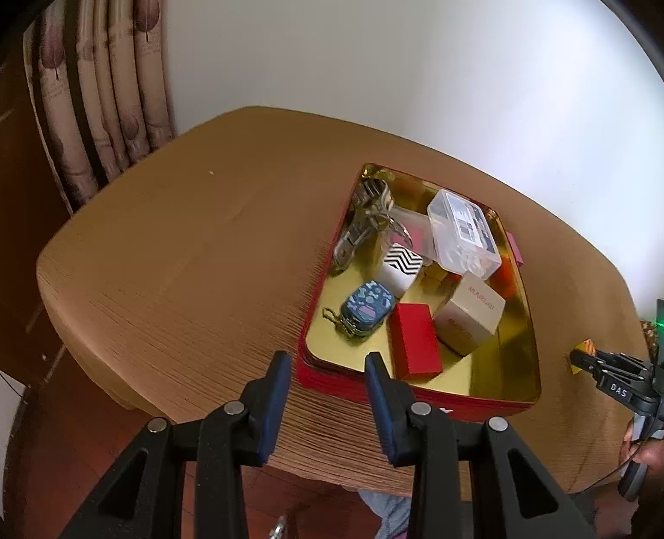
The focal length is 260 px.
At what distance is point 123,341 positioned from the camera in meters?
0.165

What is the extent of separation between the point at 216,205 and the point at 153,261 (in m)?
0.102

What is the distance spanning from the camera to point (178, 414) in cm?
14.2

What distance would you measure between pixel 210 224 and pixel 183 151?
23.2 centimetres

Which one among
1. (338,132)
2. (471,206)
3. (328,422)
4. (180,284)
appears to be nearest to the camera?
(328,422)

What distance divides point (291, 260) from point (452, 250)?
0.149m

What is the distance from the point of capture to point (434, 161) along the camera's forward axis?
1.552ft

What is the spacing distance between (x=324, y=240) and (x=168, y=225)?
0.590ft

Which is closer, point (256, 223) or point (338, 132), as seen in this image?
point (256, 223)

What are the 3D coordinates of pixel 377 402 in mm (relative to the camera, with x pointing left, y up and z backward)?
(-16, -45, -81)

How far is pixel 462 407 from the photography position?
13.5 cm

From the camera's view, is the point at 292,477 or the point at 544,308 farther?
the point at 292,477

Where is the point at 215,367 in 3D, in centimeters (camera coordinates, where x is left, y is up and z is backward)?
(8.6, -7.1, -17.1)

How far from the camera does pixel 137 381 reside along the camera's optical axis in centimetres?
14.9

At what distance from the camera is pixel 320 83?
19.92 inches

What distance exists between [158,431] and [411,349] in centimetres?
16.8

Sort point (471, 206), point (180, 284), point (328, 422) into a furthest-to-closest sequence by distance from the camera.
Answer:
point (471, 206) → point (180, 284) → point (328, 422)

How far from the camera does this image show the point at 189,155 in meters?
0.364

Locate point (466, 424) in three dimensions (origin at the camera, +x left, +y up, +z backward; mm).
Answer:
(-44, -50, -67)

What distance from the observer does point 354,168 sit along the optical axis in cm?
38.5

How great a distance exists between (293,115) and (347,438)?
24.03 inches

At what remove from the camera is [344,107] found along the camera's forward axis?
537 mm
